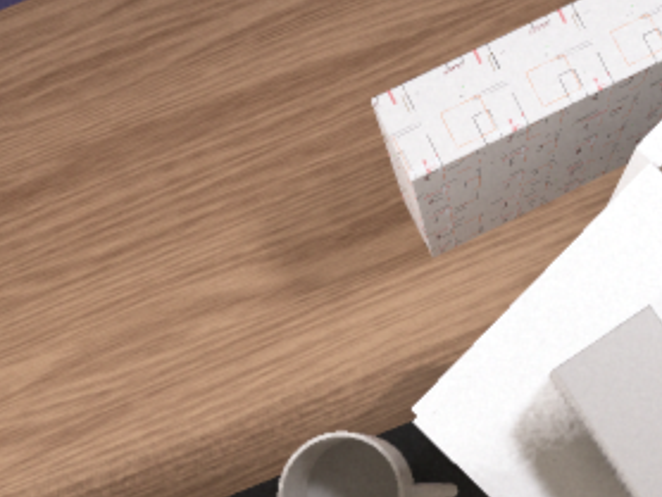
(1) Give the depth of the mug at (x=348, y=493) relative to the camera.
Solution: 81.8 cm
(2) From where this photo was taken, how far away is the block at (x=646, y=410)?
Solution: 40.7 cm
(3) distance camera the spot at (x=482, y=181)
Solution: 68.7 cm
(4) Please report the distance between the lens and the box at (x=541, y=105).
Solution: 60.9 cm
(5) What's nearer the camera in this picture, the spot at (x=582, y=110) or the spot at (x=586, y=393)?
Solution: The spot at (x=586, y=393)
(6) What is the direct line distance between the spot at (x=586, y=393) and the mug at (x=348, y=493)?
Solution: 43.8 cm
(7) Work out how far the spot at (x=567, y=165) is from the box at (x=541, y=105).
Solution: 15.2 cm
